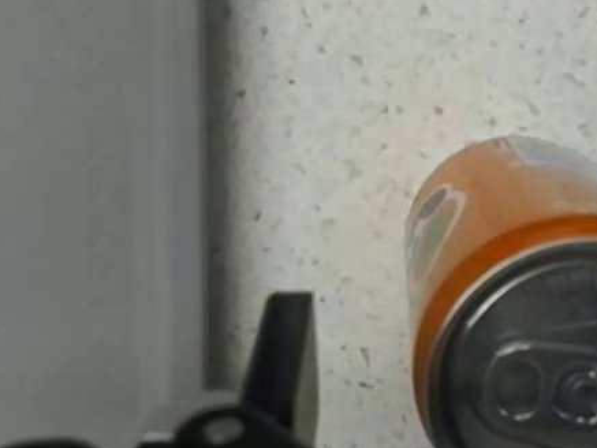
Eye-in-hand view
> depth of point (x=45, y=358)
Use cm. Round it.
28 cm.
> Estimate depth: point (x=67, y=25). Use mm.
258 mm.
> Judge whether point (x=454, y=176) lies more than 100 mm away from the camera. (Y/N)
Y.
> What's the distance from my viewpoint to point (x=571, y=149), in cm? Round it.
26 cm.
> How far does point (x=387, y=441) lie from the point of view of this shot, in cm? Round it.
28 cm.
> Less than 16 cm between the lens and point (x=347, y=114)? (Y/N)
N.
